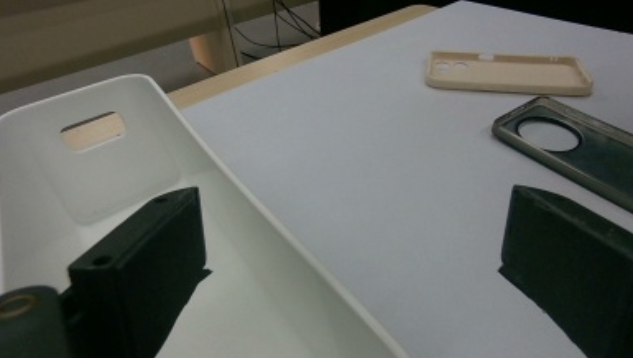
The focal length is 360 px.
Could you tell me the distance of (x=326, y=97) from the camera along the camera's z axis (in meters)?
0.404

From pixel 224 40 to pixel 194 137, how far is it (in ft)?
5.537

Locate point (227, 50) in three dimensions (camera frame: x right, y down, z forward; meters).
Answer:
(-0.433, -0.632, 1.750)

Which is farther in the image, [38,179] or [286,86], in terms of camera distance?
[286,86]

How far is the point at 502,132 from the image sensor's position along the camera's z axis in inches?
12.54

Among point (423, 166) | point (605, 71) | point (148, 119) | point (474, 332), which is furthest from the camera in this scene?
point (605, 71)

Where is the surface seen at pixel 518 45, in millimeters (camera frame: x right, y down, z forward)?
(270, -179, 466)

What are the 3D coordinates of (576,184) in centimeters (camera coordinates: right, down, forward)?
(20.4, 0.5, 27.3)

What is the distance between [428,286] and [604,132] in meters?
0.242

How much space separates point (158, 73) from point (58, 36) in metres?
0.809

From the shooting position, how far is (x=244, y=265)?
0.241 meters

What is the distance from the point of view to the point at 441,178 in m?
0.290

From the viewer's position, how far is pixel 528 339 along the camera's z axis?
7.44 inches

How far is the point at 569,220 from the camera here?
73 millimetres

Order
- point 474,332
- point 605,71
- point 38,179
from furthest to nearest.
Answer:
point 605,71
point 38,179
point 474,332

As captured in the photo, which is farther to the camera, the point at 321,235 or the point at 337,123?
the point at 337,123

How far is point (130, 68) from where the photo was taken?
2.216m

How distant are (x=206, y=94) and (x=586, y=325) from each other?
1.565 feet

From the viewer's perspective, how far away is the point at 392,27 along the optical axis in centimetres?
60.7

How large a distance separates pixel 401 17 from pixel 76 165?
22.99 inches

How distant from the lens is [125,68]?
2222mm

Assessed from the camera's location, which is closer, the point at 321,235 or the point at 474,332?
the point at 474,332

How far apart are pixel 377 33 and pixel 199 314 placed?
0.526m
